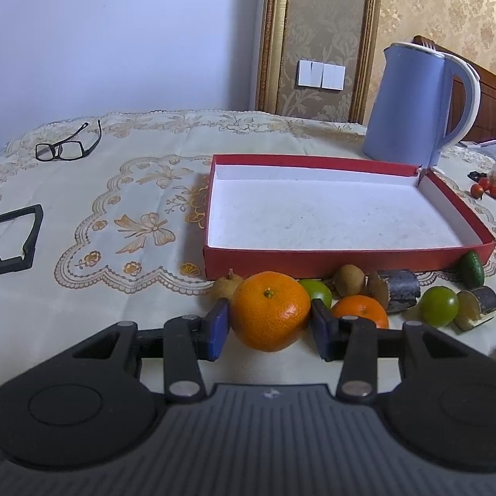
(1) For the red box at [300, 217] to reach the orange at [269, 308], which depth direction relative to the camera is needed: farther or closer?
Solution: closer
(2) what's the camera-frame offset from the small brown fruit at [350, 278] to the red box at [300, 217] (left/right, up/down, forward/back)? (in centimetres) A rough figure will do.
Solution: 3 to the left, then 5 up, then 10 forward
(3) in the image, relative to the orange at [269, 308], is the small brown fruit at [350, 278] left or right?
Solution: right
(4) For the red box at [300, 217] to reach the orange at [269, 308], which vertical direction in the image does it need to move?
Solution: down
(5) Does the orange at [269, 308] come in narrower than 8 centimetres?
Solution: yes
